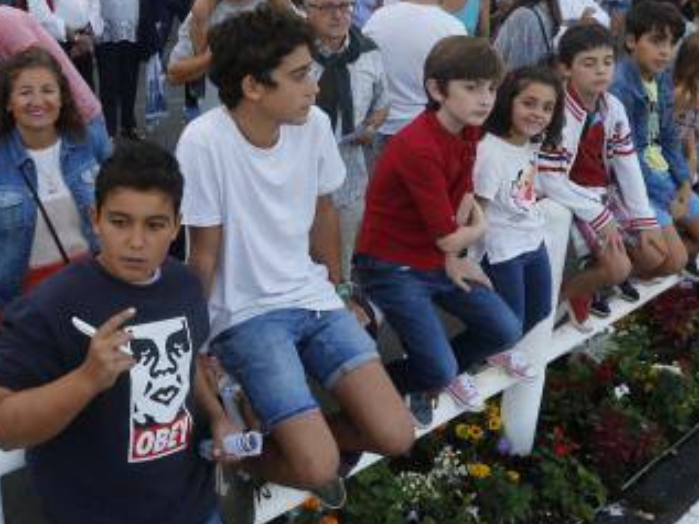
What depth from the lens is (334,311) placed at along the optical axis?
2.89m

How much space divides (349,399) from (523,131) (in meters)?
1.36

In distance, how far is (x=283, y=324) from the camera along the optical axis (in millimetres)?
2780

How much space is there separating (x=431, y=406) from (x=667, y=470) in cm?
149

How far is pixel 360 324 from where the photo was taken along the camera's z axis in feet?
9.85

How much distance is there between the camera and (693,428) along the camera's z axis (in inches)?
177

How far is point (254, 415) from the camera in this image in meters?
2.67

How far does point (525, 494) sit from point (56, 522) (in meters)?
2.16

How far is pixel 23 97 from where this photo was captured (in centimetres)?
281

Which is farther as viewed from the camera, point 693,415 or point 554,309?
point 693,415

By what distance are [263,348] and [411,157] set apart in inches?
38.4

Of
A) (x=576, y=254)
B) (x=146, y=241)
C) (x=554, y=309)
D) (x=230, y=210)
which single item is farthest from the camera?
(x=576, y=254)

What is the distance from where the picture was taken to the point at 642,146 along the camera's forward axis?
14.6 ft

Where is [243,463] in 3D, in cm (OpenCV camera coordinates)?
(-35, 62, 259)

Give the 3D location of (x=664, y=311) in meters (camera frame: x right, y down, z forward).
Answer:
(1.75, 0.25, 5.07)

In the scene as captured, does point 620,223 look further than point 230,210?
Yes

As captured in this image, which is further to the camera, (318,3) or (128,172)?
(318,3)

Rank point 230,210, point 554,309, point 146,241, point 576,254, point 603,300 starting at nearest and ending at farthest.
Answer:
1. point 146,241
2. point 230,210
3. point 554,309
4. point 603,300
5. point 576,254

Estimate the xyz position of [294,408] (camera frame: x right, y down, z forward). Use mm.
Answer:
(-189, 450, 2607)

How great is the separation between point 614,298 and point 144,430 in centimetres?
305

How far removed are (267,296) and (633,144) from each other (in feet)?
7.73

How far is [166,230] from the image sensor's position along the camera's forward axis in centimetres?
199

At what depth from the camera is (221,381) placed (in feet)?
8.74
